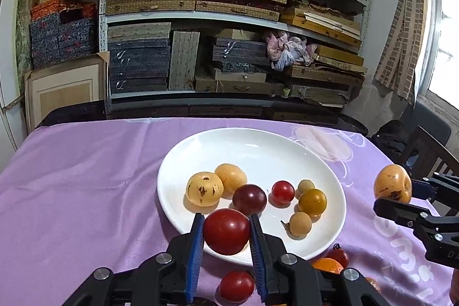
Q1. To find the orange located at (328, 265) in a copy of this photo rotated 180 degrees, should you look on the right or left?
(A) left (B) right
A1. A

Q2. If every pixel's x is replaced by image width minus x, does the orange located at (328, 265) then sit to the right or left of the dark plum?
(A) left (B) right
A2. A

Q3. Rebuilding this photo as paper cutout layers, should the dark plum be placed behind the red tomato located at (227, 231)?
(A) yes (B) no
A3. A

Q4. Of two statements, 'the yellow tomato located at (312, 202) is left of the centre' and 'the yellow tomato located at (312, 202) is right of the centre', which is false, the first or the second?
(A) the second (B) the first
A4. B

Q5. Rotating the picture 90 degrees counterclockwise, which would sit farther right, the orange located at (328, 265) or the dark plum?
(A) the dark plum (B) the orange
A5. B

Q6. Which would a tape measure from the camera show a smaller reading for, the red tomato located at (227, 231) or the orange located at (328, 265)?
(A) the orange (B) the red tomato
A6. B

